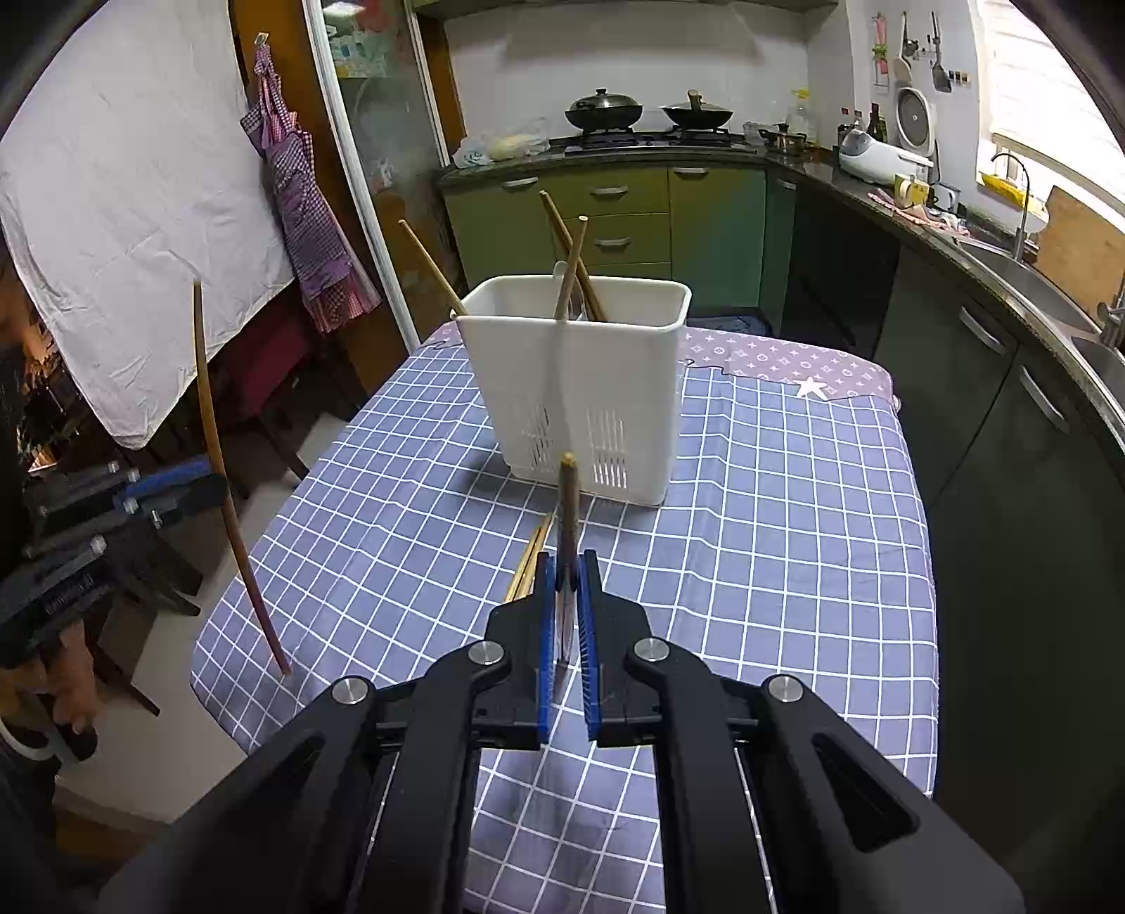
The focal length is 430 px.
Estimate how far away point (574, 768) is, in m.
0.208
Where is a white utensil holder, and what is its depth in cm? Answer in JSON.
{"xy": [584, 380], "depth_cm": 25.6}
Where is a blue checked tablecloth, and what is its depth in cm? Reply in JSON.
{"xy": [774, 521], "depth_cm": 30.2}
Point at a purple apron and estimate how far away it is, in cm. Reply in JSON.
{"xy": [303, 204], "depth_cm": 89.2}
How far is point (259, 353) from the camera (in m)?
1.114
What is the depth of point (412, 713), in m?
0.063
